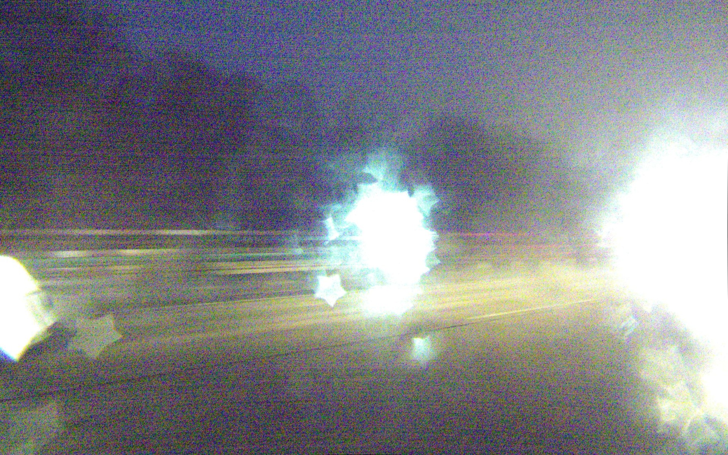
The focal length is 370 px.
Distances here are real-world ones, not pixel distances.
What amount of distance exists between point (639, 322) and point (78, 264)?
39.8ft

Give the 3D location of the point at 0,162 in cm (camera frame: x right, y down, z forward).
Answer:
(-2846, -506, 2899)

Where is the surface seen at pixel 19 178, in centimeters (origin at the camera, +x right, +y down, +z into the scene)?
(-2427, -347, 2611)

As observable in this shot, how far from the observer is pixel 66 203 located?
26.0 metres

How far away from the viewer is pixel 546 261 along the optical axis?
16.5 meters

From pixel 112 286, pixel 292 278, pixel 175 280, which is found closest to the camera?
pixel 112 286

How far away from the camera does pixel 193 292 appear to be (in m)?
8.53

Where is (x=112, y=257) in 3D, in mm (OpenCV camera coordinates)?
(-5504, 571, 8086)

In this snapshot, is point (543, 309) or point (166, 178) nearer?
point (543, 309)

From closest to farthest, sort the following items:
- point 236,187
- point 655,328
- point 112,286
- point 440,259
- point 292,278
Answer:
point 655,328
point 112,286
point 292,278
point 440,259
point 236,187

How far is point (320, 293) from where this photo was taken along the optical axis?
28.4 ft

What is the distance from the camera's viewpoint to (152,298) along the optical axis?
26.0 feet

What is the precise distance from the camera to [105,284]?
8.16 meters

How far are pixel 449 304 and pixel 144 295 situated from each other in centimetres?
655

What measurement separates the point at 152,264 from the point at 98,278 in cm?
103

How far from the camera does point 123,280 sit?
329 inches

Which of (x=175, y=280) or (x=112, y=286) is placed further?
(x=175, y=280)

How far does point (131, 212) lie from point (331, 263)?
65.8 ft

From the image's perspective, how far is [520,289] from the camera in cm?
960

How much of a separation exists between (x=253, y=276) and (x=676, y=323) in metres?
9.01

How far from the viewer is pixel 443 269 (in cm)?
1327

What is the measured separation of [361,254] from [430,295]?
3.21 m

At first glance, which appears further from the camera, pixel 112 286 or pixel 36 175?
pixel 36 175
